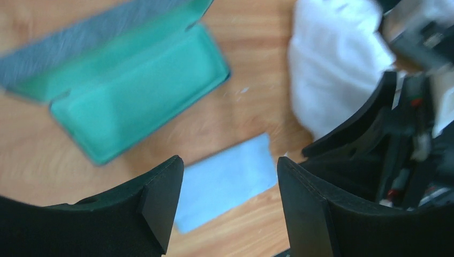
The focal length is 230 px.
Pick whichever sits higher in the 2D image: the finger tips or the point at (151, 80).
In the 2D image, the point at (151, 80) appears higher than the finger tips.
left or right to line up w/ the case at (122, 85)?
Looks like left.
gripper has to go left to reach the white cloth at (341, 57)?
No.
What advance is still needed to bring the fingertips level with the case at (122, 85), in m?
Close to 0.091 m.
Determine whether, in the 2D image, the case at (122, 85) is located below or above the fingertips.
The case at (122, 85) appears above the fingertips in the 2D image.
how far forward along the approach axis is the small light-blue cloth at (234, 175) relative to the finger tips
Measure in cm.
Approx. 5.1 cm.
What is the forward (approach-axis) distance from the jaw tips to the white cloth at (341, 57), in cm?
Estimated 14.2 cm.
